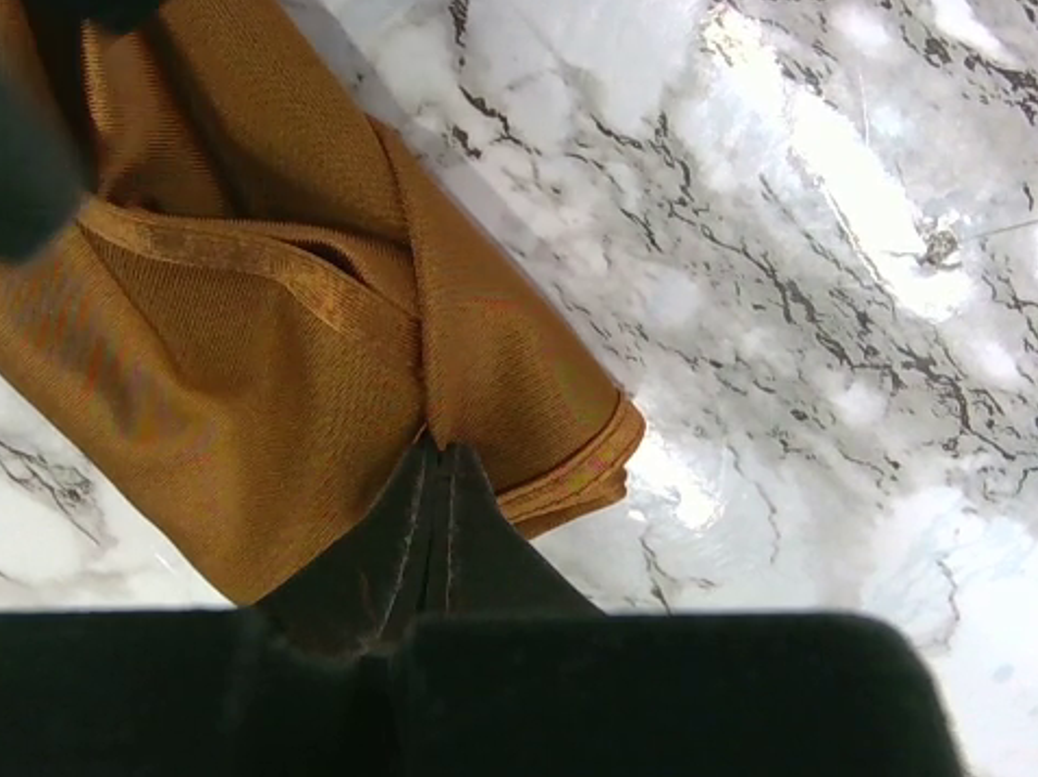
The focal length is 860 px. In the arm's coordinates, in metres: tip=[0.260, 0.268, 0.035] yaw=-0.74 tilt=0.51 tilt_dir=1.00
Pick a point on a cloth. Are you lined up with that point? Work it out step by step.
Cloth: pixel (266, 305)
Spot straight below the gripper: (457, 413)
Offset right in the picture ≈ -0.030 m
Offset up in the picture ≈ 0.027 m
Picture right, in the arm's axes = (cos(yaw), sin(yaw)) = (cos(-0.74), sin(-0.74)) = (0.738, -0.674)
Picture up, in the arm's axes = (-sin(yaw), cos(yaw)) = (0.674, 0.738)
Move = offset right × picture right + offset up × picture up = -0.030 × (0.738, -0.674) + 0.027 × (0.674, 0.738) = (-0.004, 0.040) m
Target = tip + move = (0.260, 0.268) + (-0.004, 0.040) = (0.256, 0.308) m
Length of the move = √((-0.004)² + 0.040²) = 0.040 m
Lined up (within 0.02 m)? 0.040 ≥ 0.02, so no
